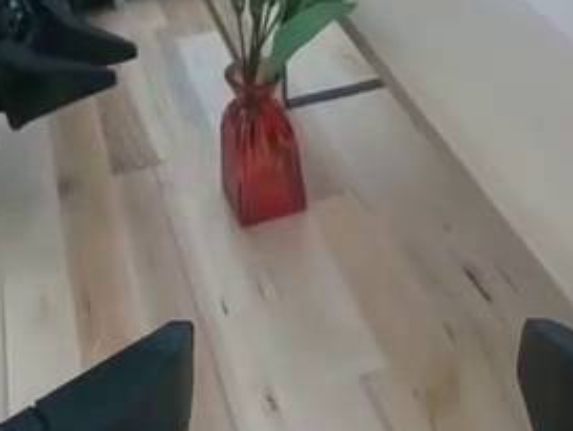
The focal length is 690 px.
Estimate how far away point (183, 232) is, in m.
0.492
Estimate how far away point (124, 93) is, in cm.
61.4
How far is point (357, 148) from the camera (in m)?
0.552
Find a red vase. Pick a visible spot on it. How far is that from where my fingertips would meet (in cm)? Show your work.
Where the fingertips would meet: pixel (359, 345), depth ≈ 10.9 cm
Red vase: pixel (261, 150), depth ≈ 46.6 cm
Forward = object depth − fingertip depth = 46.6 − 10.9 = 35.7 cm
Right of the fingertips ≈ -3.2 cm
Down from the fingertips ≈ -7.2 cm
Total distance = √(forward² + right² + down²) = √(35.7² + (-3.2)² + (-7.2)²) = 36.6 cm
